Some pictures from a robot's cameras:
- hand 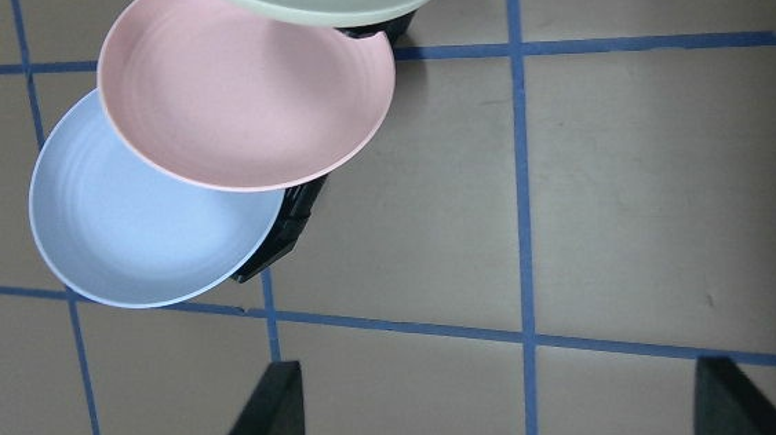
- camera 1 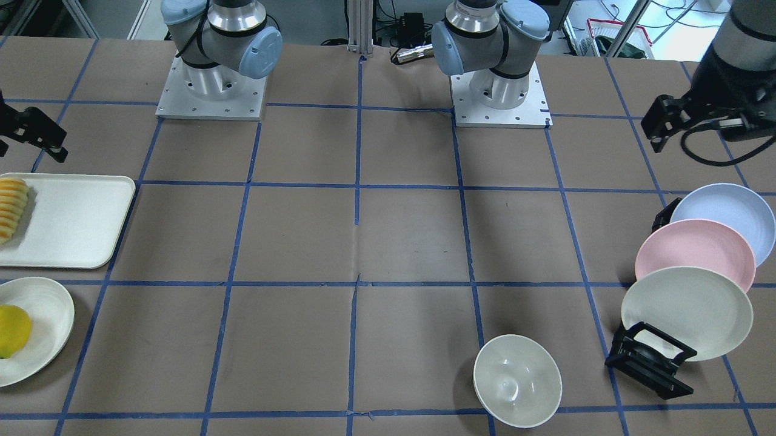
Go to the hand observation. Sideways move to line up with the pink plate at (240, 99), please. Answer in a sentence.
Measured left/right from the fingertips, the pink plate at (240, 99) sits 16.2 cm to the left.

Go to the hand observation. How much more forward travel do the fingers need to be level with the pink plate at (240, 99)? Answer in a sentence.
Counting only the direction the gripper points, the pink plate at (240, 99) is ahead of the jaw tips by 30.7 cm.

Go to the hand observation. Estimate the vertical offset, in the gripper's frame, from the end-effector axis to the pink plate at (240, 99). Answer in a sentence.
The up/down offset of the pink plate at (240, 99) from the tool axis, in the tool frame, is 5.4 cm up.

